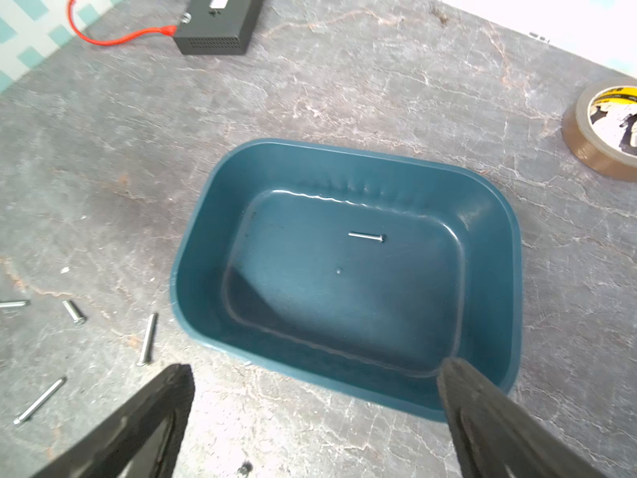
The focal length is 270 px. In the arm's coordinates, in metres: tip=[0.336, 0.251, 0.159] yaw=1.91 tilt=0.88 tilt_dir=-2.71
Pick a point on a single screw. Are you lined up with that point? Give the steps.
Single screw: at (369, 236)
Where the gripper would land if it went straight down: (330, 371)
Gap right in the picture: about 0.036 m
Gap up in the picture: about 0.111 m
Picture right, in the arm's axes = (cos(yaw), sin(yaw)) = (cos(1.91), sin(1.91)) = (-0.333, 0.943)
Picture up, in the arm's axes = (-sin(yaw), cos(yaw)) = (-0.943, -0.333)
Move = gap right * picture right + gap up * picture up = 0.036 * (-0.333, 0.943) + 0.111 * (-0.943, -0.333) = (-0.117, -0.003) m
Goal = tip + move = (0.336, 0.251) + (-0.117, -0.003) = (0.219, 0.248) m
Length of the move = sqrt((-0.117)^2 + (-0.003)^2) = 0.117 m
Lined up (within 0.02 m)? 0.117 >= 0.02, so no
